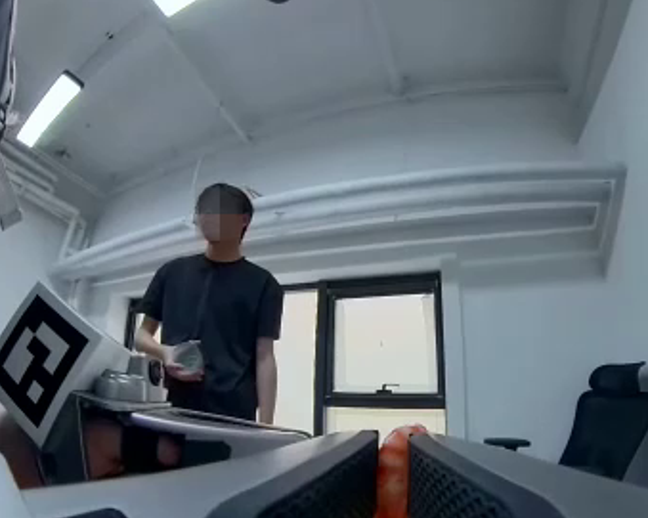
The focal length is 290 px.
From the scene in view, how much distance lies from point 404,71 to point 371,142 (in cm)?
68.4

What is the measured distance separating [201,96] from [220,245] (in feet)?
6.89

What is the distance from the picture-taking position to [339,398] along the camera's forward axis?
1977 millimetres

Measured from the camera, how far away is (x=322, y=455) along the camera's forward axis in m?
0.08

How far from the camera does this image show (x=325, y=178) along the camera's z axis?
2.21 metres

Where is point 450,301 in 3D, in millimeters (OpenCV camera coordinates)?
(756, 247, 1612)

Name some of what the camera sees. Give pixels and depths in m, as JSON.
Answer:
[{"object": "orange shrimp", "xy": [392, 503], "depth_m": 0.080}]

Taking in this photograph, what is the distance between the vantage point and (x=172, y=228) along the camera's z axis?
6.862ft

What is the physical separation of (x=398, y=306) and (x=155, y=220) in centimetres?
261.9

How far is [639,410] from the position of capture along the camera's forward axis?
2.049 feet

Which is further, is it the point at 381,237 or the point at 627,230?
the point at 381,237

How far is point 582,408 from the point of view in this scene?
99.2 centimetres

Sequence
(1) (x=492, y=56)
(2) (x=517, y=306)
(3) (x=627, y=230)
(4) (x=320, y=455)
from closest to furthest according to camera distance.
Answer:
(4) (x=320, y=455) < (3) (x=627, y=230) < (2) (x=517, y=306) < (1) (x=492, y=56)

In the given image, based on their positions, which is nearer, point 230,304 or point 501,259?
point 230,304

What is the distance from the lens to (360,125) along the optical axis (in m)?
2.28

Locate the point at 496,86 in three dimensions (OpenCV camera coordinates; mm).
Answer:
(1267, -1423, 1875)

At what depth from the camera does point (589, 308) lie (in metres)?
1.21

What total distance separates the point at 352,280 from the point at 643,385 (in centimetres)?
200.4
